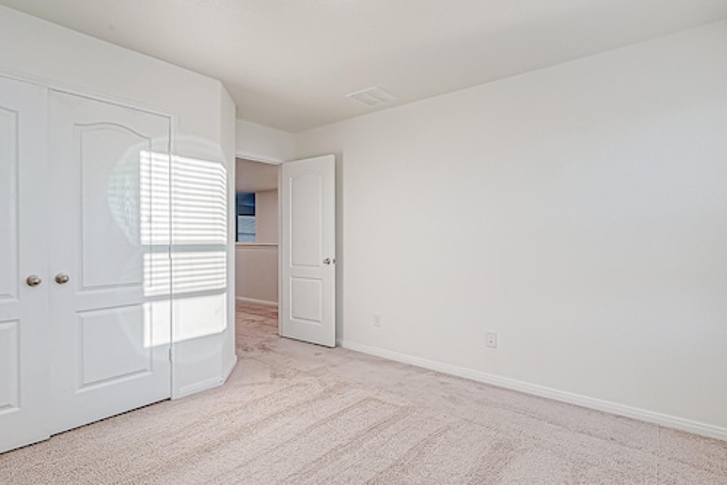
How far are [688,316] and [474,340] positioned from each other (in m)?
1.38

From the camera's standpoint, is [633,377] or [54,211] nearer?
[54,211]

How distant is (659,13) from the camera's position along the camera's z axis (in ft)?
8.14

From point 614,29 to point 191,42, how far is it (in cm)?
260

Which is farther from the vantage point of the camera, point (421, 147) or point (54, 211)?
point (421, 147)

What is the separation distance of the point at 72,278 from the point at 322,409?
5.87ft

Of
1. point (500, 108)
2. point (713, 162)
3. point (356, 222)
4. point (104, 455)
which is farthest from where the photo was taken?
point (356, 222)

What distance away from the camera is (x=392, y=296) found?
405cm

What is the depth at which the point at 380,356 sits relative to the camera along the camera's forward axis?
4093 mm

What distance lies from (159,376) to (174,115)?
1.87 m

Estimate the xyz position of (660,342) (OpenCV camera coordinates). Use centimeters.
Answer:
(185, 63, 277)

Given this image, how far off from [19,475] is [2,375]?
54 centimetres

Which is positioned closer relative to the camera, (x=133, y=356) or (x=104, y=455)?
(x=104, y=455)

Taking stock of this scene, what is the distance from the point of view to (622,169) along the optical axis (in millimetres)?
2878

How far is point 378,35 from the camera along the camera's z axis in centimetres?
256

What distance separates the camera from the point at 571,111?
306 cm

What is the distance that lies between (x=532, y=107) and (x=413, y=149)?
1051mm

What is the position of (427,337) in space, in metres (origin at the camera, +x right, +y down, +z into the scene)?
(0.56, 0.86, 3.79)

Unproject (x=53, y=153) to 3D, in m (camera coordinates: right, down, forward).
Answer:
(-1.81, -0.52, 2.23)

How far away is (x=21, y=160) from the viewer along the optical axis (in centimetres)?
210

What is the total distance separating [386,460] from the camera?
2.15 meters

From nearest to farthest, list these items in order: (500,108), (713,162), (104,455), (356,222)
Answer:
1. (104,455)
2. (713,162)
3. (500,108)
4. (356,222)

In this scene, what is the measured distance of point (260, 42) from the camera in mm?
2582
